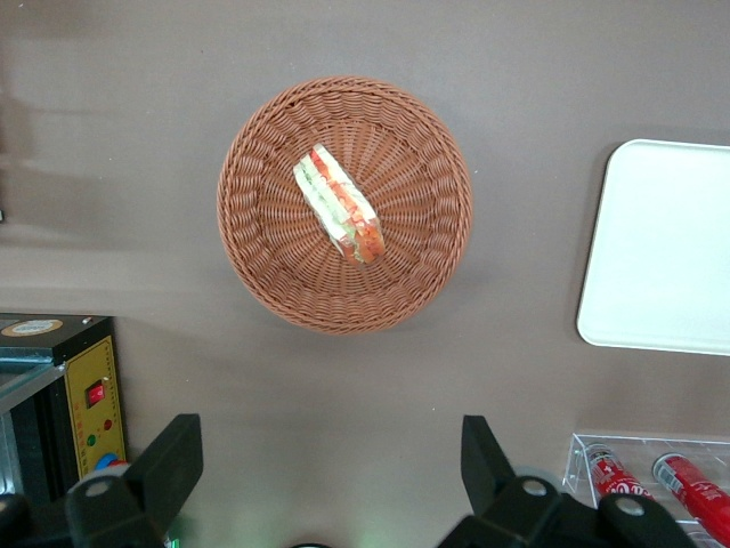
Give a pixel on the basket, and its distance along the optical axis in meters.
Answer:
(262, 251), 0.554 meters

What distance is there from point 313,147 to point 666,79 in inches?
16.78

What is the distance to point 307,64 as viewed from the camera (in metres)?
0.523

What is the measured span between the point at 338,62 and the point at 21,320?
51.8 cm

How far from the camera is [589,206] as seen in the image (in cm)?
55.5

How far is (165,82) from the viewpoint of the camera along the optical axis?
0.529m

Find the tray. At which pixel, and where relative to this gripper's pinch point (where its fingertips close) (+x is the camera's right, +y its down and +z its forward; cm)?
[674,251], offset (40.6, -8.9, 40.1)

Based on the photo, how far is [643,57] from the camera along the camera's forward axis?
515 mm

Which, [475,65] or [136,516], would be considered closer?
[136,516]

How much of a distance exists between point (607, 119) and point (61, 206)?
27.23 inches

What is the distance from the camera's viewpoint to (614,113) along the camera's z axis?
0.530 meters

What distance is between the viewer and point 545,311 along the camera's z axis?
588mm

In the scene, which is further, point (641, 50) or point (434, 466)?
point (434, 466)

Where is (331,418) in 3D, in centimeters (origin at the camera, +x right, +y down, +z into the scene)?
(-5.2, 19.7, 62.9)

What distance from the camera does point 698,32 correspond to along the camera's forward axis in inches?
20.02

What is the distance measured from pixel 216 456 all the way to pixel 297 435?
0.125 meters

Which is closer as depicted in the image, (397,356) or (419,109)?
(419,109)

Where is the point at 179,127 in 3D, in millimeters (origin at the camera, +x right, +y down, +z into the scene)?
(-232, -187, 541)

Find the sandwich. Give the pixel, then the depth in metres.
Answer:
(339, 206), 0.450 metres

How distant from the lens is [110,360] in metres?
0.586
